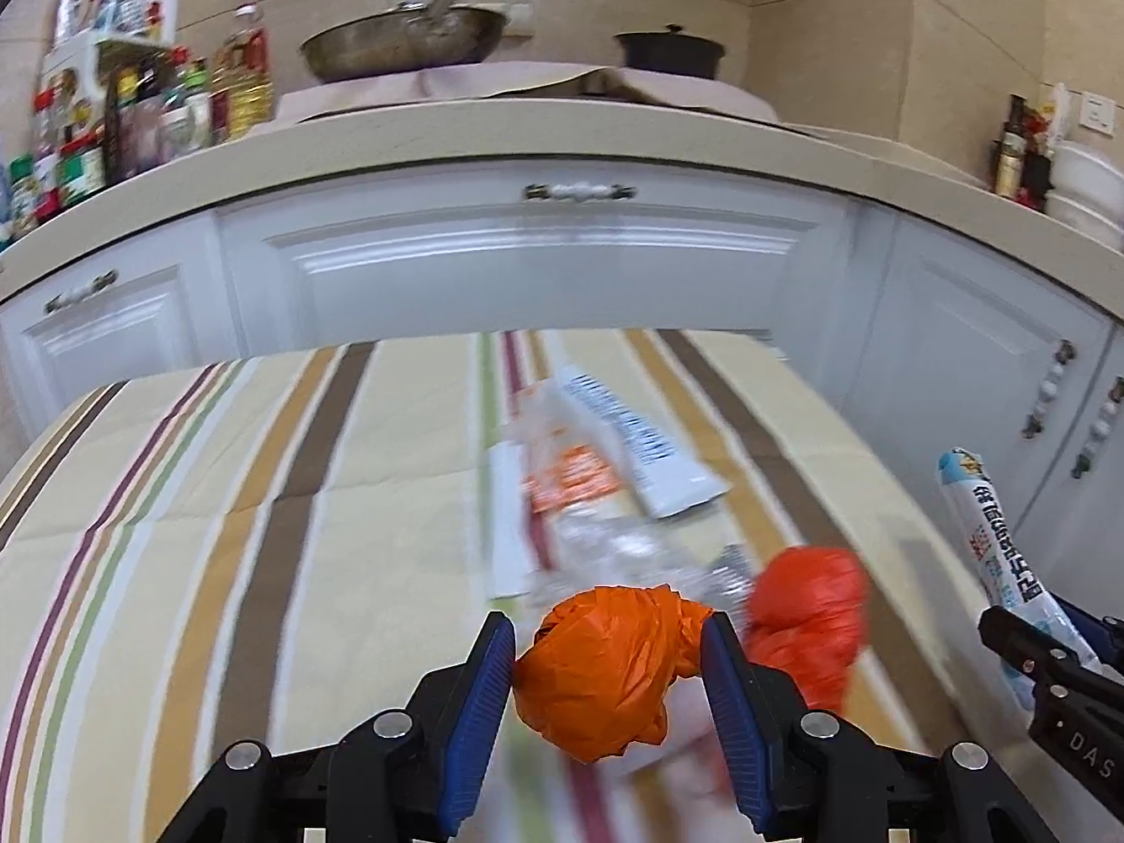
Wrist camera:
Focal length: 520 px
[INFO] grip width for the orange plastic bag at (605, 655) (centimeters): 3.4
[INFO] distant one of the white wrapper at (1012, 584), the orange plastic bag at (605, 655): white wrapper
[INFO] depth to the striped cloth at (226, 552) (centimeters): 22.4
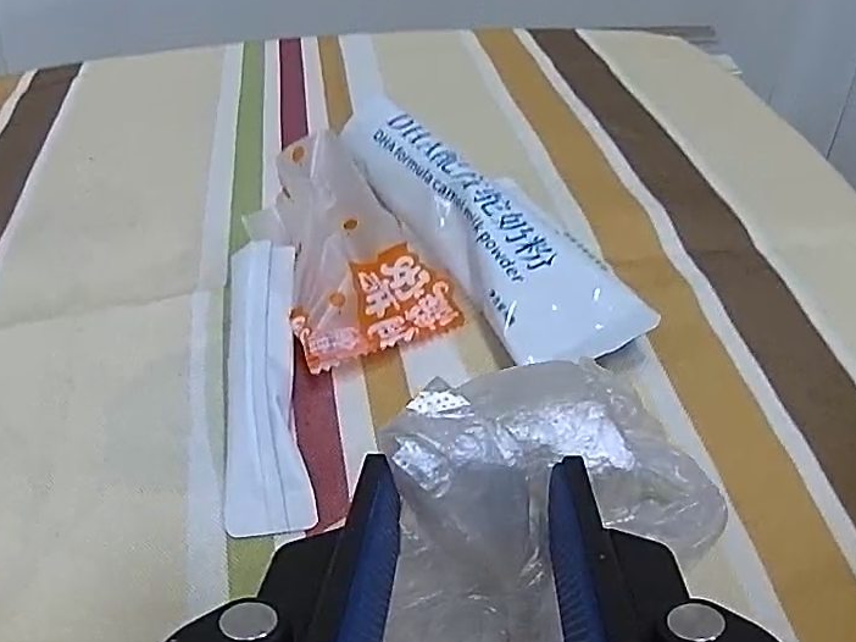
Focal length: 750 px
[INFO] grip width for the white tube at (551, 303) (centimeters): 3.3
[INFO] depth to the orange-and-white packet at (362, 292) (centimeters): 21.6
